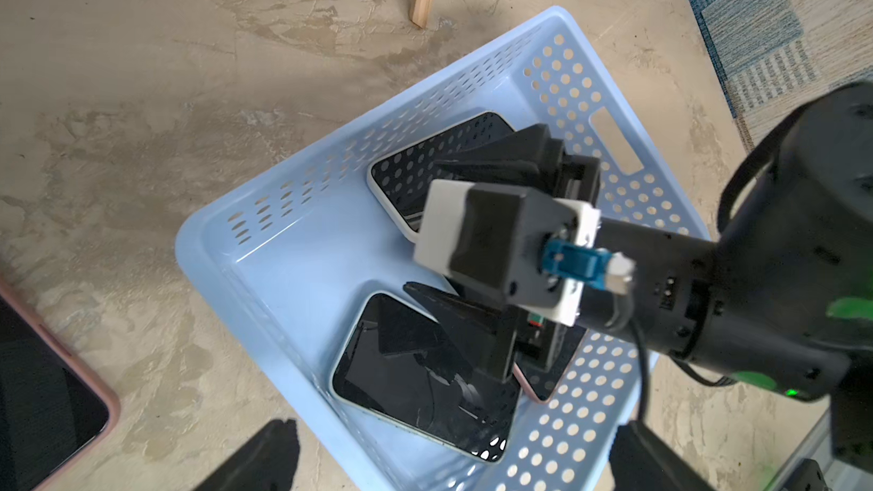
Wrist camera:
* **the pink-cased phone located at (x=89, y=383) offset from gripper (L/R) (mm; count right as positive):** -190
